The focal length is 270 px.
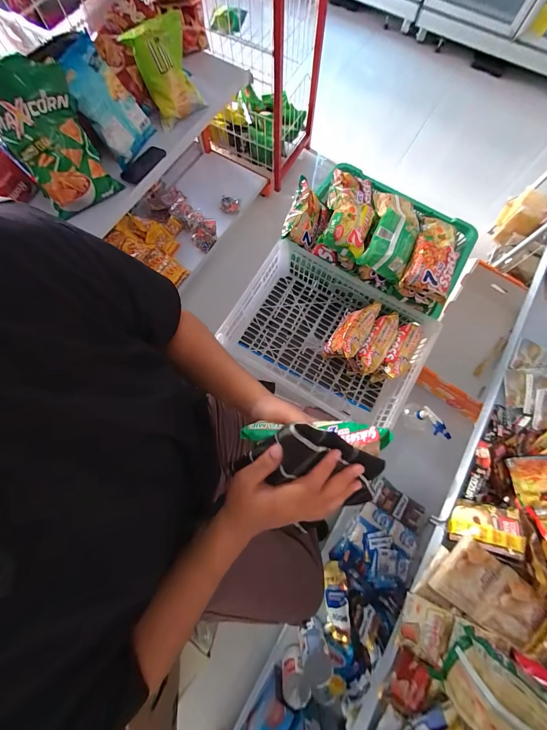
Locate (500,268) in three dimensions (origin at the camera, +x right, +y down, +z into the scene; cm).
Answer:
(86.6, -36.7, 99.1)

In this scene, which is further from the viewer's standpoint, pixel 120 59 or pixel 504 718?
pixel 120 59

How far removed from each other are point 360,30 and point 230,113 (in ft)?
4.834

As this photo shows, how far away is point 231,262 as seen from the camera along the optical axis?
1.140m

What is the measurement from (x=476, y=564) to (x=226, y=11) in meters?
1.937

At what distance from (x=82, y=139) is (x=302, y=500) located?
952 mm

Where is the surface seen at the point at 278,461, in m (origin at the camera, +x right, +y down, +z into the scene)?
(0.006, 0.099, 0.284)

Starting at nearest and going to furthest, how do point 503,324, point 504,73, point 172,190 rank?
point 503,324 < point 172,190 < point 504,73

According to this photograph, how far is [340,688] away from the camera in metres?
0.712

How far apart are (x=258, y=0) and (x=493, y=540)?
1.884m

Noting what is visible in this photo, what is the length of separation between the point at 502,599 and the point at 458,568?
0.341ft

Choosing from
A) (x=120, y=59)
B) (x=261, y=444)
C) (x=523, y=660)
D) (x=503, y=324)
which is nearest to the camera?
(x=261, y=444)

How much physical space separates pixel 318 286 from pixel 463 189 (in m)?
1.861

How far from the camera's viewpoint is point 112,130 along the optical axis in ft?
2.481

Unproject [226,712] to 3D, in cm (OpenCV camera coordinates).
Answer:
(-14.4, 107.9, 87.3)

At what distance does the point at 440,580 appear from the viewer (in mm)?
472

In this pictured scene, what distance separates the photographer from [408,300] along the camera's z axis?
25.06 inches

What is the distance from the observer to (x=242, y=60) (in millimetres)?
1026

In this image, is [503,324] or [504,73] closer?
[503,324]

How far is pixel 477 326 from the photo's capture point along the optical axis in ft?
3.751

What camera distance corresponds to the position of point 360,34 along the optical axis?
1752 millimetres

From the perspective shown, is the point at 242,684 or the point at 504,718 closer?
the point at 504,718

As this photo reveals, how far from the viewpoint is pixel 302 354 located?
74.3 centimetres
